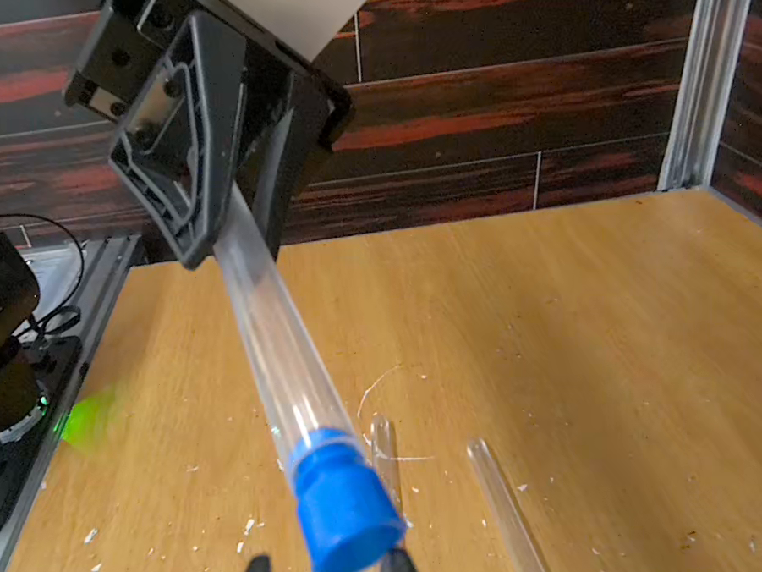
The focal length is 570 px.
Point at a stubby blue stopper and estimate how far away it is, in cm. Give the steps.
Position in the image: (346, 489)
Edges: (300, 524), (380, 480)
Apparent size = √((380 − 300)² + (524 − 480)²) = 91 px
Physical size ≈ 1.6 cm
Depth = focal length × physical size / apparent size = 570 × 1.6 / 91 = 10.0 cm
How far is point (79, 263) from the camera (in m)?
0.729
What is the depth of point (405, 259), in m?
0.647
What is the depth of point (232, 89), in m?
0.185
